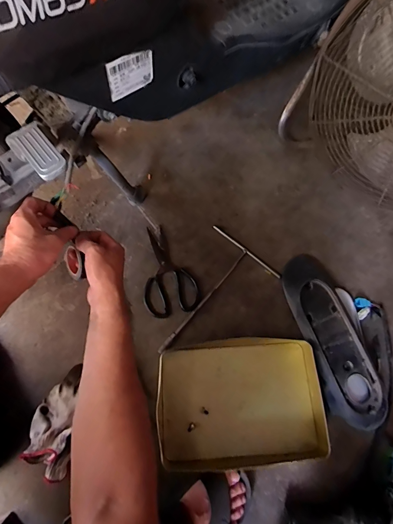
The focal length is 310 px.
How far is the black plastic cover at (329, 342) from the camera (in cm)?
66.2
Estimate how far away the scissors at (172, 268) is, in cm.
72.0
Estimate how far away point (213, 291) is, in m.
0.694
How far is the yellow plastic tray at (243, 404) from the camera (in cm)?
60.7
